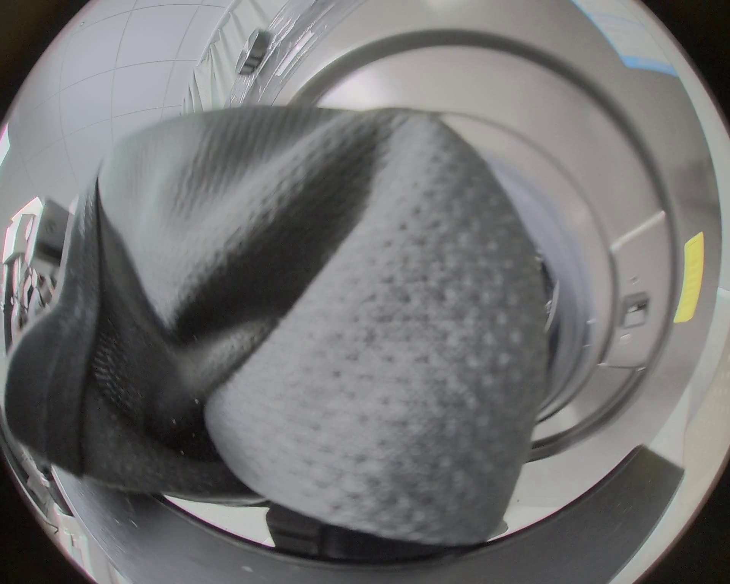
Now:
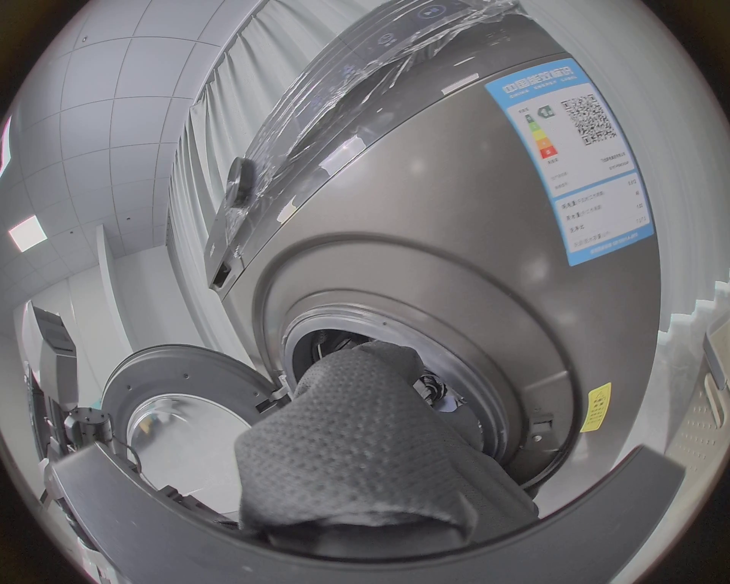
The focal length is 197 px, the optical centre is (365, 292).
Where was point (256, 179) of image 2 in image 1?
[272, 43]
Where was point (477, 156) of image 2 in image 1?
out of view
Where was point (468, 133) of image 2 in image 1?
out of view
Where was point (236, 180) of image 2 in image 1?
[248, 49]
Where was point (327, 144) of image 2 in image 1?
out of view
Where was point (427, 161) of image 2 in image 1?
out of view
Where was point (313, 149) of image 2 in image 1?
out of view
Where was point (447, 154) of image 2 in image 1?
out of view
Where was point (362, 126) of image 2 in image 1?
out of view
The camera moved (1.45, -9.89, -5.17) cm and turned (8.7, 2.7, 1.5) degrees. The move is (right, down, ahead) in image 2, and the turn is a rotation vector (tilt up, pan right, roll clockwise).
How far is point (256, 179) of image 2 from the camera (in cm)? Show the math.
Same point in image 1: (272, 43)
Lens distortion: too large to triangulate
Depth by eye ≈ 16.9 cm
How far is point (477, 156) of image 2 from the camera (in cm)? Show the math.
Same point in image 1: out of view, so can't triangulate
Depth by eye ≈ 8.3 cm
